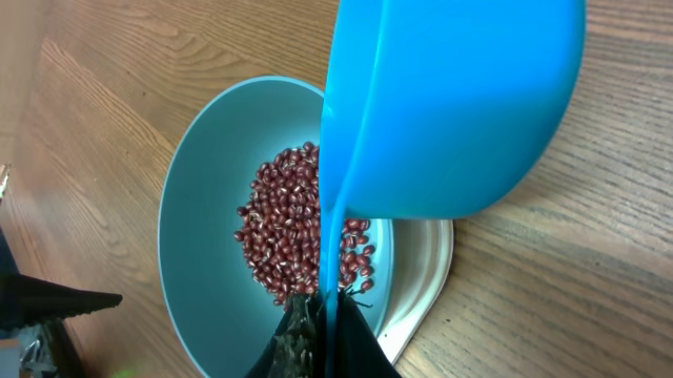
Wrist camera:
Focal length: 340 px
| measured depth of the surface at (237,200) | 9.9 in |
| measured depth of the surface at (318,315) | 3.0 in |
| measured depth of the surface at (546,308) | 7.4 in |
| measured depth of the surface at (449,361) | 8.4 in |
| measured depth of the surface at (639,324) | 6.6 in |
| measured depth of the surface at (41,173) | 24.6 in |
